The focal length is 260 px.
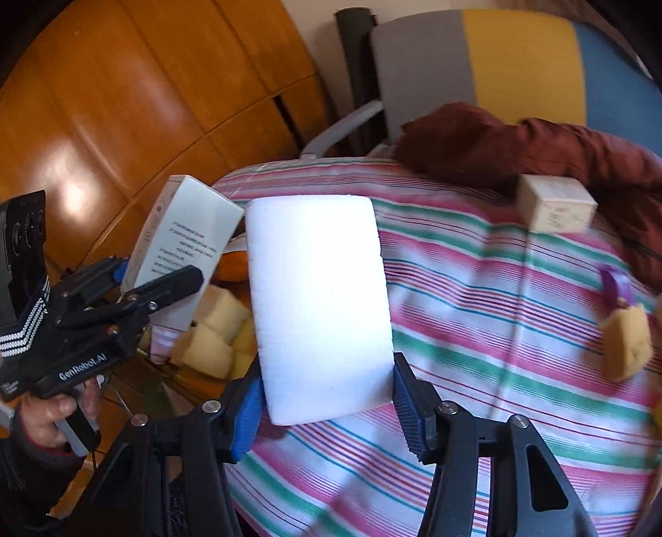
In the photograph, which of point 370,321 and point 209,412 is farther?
point 370,321

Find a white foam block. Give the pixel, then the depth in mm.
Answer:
[318, 306], 100 mm

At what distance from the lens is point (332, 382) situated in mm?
97

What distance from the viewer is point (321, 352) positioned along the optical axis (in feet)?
0.322

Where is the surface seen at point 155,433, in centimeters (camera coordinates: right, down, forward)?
(-5.9, 5.4, 5.7)

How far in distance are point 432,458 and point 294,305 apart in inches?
2.99

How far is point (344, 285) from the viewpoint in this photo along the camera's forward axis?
10.4cm

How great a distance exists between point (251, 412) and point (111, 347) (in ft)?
0.248

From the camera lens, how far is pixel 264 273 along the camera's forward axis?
0.098 meters

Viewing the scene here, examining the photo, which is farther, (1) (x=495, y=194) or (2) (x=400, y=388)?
(1) (x=495, y=194)

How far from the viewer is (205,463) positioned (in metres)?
0.046

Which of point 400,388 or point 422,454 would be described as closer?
point 422,454

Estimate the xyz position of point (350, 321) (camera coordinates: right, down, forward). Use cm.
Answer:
(0.8, 2.1, 10.2)

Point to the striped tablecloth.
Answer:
[476, 331]

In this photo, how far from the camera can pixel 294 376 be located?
9.5cm

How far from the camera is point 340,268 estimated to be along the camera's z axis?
0.344 feet

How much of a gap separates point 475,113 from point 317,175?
0.342 metres

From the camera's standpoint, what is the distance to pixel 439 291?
240mm

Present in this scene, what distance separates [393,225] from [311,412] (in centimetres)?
26.7
